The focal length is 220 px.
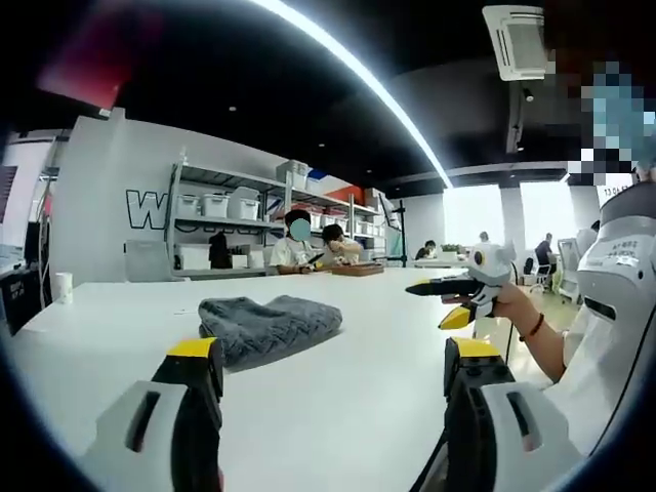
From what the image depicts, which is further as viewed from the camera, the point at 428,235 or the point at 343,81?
the point at 428,235

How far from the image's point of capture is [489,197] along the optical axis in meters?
4.625

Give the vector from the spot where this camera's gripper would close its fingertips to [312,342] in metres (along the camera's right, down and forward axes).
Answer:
(-0.033, 0.123, 0.232)

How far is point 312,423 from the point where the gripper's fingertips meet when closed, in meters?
0.122

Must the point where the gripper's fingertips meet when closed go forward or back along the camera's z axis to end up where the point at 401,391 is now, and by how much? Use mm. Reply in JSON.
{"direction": "forward", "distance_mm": 77}

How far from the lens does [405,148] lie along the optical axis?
3.620 meters

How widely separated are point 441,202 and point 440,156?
1.894 m

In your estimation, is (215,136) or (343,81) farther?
(215,136)

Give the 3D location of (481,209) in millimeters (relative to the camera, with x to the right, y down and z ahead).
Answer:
(4023, -959, 4780)

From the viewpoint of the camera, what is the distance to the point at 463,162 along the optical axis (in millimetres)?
4023

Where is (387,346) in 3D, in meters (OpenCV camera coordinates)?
(0.096, 0.174, 0.333)

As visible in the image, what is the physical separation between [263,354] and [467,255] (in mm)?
3673

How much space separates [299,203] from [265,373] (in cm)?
365.4

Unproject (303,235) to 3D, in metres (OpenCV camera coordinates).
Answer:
(-0.260, -0.093, 2.002)

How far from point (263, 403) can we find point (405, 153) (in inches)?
173.36

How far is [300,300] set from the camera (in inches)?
18.87

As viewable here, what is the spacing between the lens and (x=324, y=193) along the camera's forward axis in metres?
4.531

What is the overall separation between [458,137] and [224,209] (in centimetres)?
393.5

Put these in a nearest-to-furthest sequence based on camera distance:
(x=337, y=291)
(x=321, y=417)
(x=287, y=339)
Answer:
(x=321, y=417), (x=287, y=339), (x=337, y=291)

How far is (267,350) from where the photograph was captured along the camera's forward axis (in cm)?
27.7

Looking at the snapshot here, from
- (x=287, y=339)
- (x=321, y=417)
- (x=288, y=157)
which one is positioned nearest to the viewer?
(x=321, y=417)

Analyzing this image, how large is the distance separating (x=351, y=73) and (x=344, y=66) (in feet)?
0.449

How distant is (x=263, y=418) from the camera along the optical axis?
0.152 m

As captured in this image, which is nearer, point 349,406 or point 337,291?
point 349,406

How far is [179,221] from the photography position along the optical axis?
2.144 meters

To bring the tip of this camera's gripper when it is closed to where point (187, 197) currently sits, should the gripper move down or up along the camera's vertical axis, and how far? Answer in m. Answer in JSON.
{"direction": "up", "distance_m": 0.568}

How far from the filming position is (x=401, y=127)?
9.749ft
